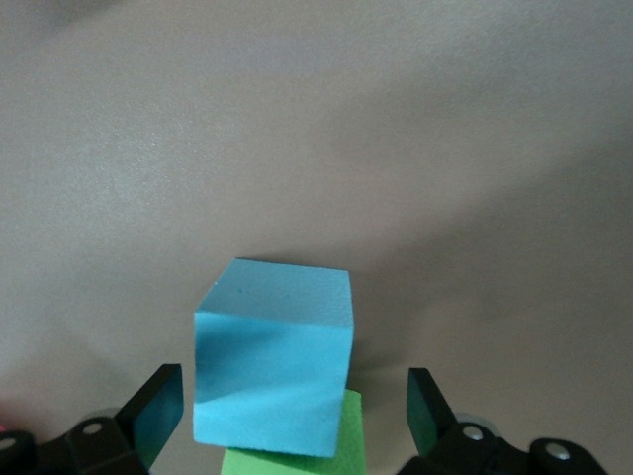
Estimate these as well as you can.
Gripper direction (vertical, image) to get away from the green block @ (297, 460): up.
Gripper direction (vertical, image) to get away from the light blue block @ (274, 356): down.
